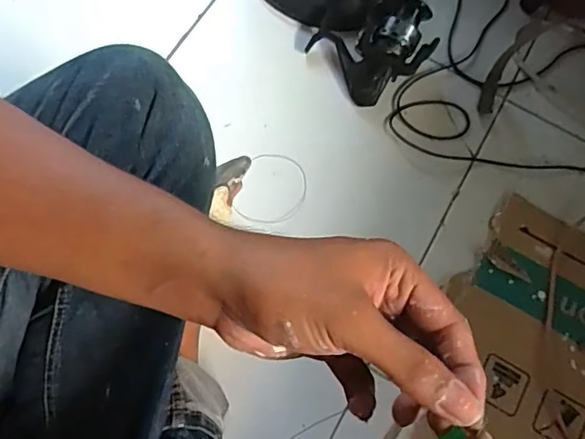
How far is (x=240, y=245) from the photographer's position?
263 millimetres

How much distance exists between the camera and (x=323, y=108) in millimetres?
688

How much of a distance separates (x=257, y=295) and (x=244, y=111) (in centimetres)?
45.0

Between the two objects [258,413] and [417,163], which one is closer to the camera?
[258,413]

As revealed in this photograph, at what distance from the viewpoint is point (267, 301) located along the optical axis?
248 mm

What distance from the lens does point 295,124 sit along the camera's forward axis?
2.217ft

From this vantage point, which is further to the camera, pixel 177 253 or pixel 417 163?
pixel 417 163

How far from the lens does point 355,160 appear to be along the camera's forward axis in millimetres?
673

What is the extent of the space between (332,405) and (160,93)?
370mm

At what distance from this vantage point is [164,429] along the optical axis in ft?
1.435

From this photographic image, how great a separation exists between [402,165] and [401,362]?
0.464m

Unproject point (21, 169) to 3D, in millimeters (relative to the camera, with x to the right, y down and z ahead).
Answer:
(-155, -29, 285)

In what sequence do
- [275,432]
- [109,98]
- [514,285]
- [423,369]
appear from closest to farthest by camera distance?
1. [423,369]
2. [109,98]
3. [275,432]
4. [514,285]

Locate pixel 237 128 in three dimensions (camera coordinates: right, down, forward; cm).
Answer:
(-7.0, -11.4, 65.5)

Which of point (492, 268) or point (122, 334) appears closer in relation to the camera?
point (122, 334)

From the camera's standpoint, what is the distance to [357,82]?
0.680 metres

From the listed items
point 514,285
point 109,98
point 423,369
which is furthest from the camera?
point 514,285

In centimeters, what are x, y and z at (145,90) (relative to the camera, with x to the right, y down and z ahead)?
(-10.7, -9.4, 37.5)

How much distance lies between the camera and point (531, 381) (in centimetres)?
59.7

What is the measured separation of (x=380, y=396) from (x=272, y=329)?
1.179 feet

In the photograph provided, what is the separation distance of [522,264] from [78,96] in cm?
51.9

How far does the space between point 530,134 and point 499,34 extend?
0.496 feet

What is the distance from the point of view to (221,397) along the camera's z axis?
0.528 meters
